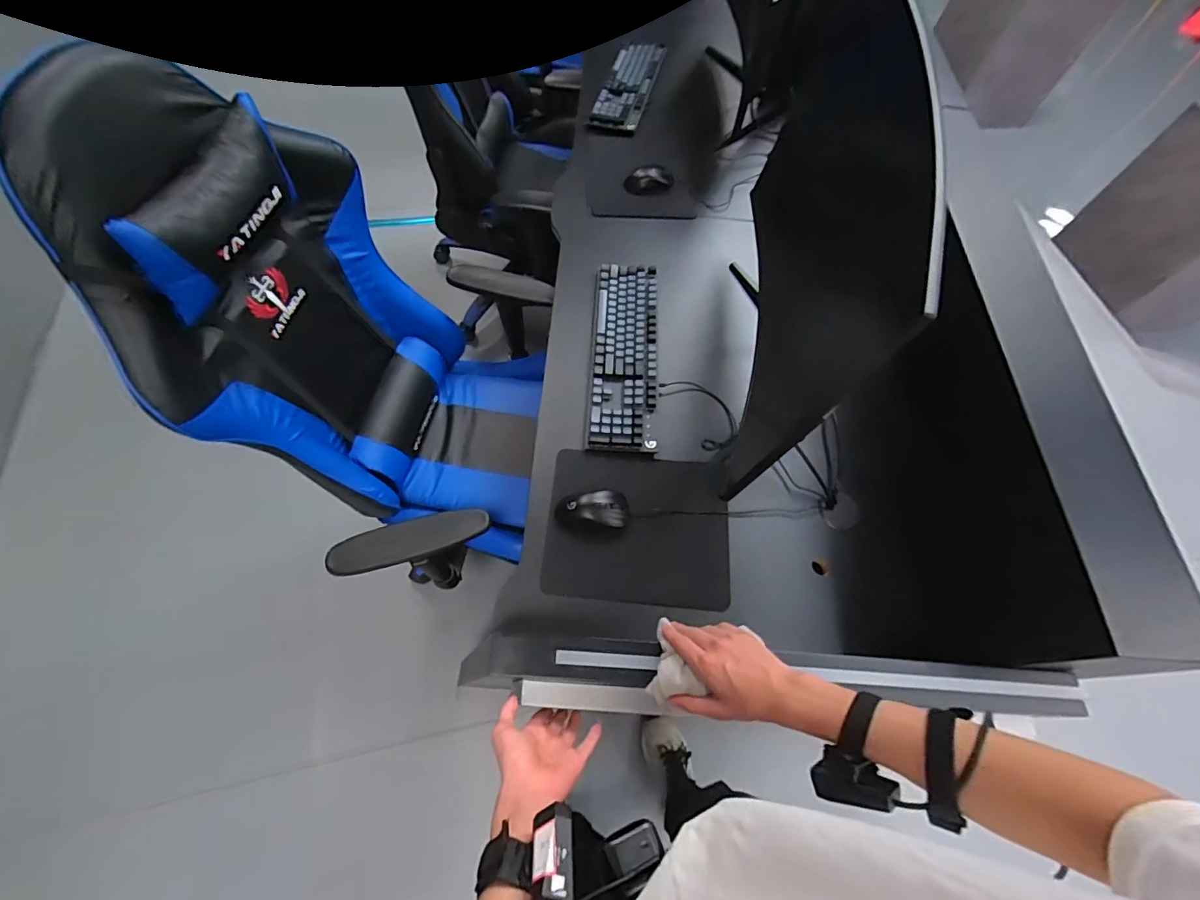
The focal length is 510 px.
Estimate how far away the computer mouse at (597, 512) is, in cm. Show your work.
Edges: (555, 510), (630, 513)
Physical size ≈ 12.4 cm
Size in the image = √((630 - 555)² + (513 - 510)²) = 75 px
Distance from the camera = focal length · physical size / size in the image = 510 · 12.4 / 75 = 84.3 cm
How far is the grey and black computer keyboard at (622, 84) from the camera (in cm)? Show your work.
Edges: (643, 42), (609, 131)
Physical size ≈ 25.5 cm
Size in the image = √((643 - 609)² + (131 - 42)²) = 95 px
Distance from the camera = focal length · physical size / size in the image = 510 · 25.5 / 95 = 136.9 cm
